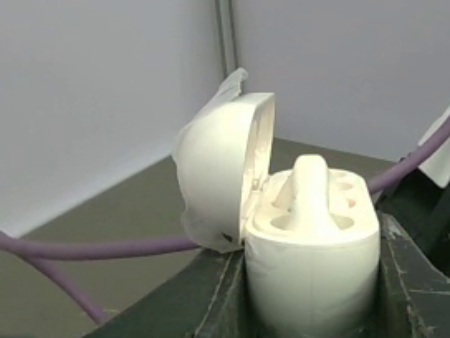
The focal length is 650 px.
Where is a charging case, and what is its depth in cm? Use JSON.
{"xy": [303, 221], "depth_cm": 10.8}
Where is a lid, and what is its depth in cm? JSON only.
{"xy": [222, 153], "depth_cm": 10.8}
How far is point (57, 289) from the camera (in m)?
0.678
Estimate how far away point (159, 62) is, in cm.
97.3
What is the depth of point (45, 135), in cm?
82.6
